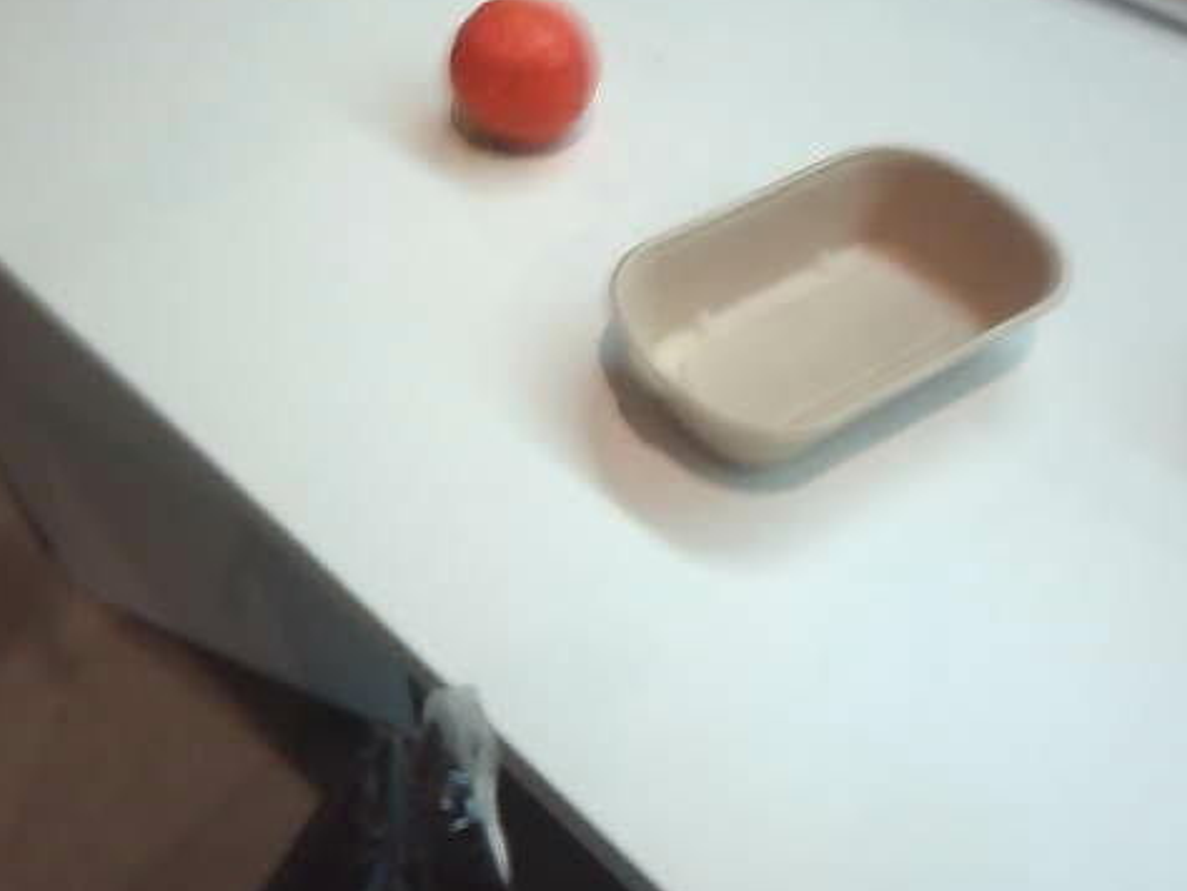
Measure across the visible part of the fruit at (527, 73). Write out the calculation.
Actual size ≈ 7.4 cm
Opposite edges: (447, 73), (597, 73)
Apparent size = 597 - 447 = 150 px
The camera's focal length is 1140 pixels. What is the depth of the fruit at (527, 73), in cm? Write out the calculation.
Distance from the camera = focal length · actual size / apparent size = 1140 · 7.4 / 150 = 56.2 cm
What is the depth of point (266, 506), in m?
0.44
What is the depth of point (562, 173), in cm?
57.5
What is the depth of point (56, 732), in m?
1.14
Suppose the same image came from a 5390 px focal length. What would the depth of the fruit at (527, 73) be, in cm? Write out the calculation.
Distance from the camera = focal length · actual size / apparent size = 5390 · 7.4 / 150 = 265.9 cm
